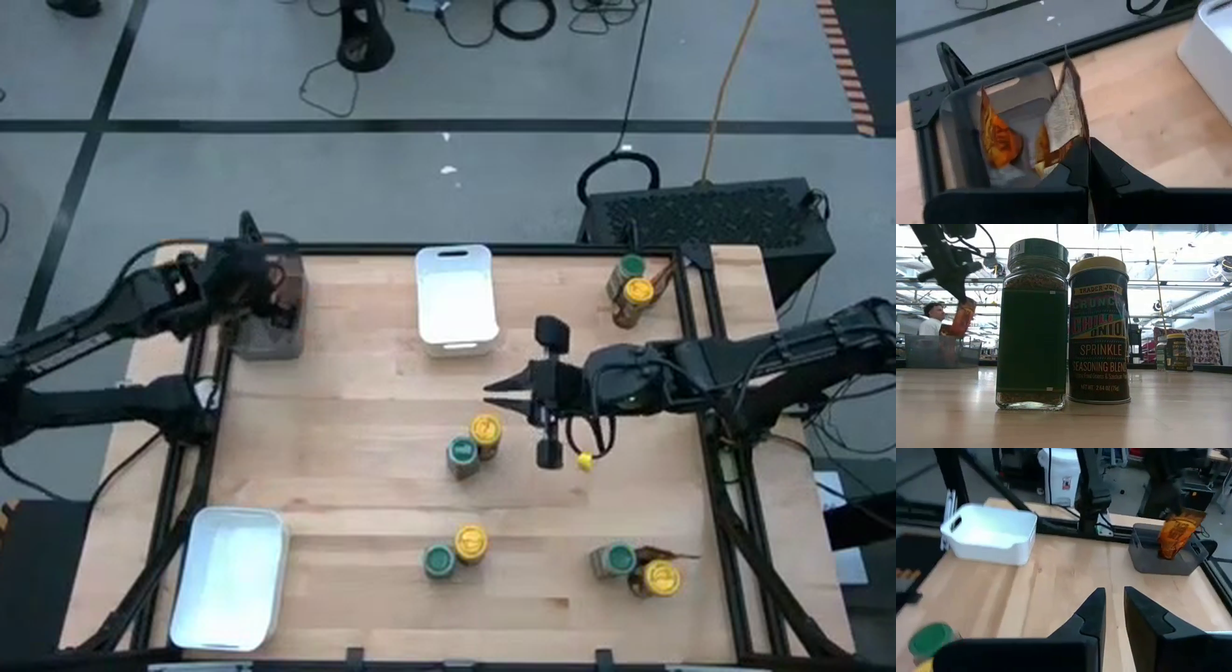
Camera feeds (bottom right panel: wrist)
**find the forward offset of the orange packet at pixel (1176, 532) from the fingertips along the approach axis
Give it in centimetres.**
35.6 cm.

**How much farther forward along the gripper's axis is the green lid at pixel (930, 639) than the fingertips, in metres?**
0.104 m.

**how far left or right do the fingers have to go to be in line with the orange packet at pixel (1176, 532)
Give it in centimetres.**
Right: 18.1 cm.

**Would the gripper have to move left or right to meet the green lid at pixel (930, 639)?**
Left.

